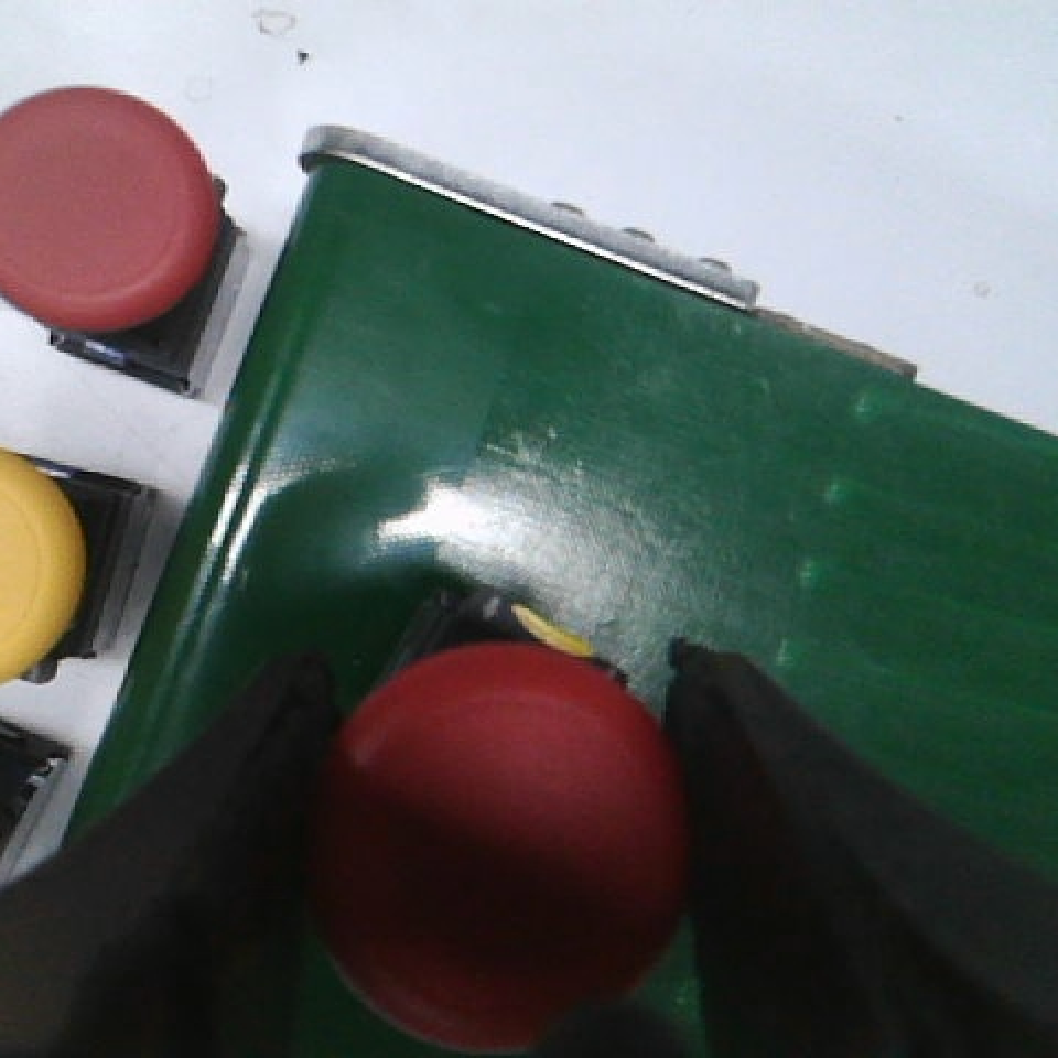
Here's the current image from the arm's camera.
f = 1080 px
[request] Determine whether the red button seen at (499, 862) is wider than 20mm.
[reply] Yes.
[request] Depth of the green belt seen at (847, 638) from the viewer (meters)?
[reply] It's 0.187m away.
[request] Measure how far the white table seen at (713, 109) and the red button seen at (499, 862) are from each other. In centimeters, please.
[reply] Close to 20.8cm.
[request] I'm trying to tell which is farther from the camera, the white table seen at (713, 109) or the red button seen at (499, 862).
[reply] The white table sits farther back.
